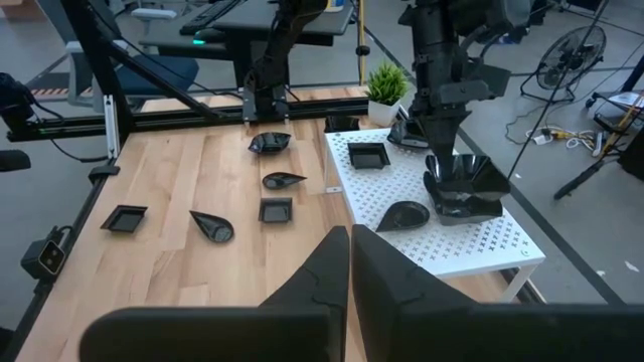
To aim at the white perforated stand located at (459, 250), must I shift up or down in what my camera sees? Down.
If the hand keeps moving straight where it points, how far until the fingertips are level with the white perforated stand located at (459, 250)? 0.255 meters.
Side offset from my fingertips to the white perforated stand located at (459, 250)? Right: 0.163 meters.
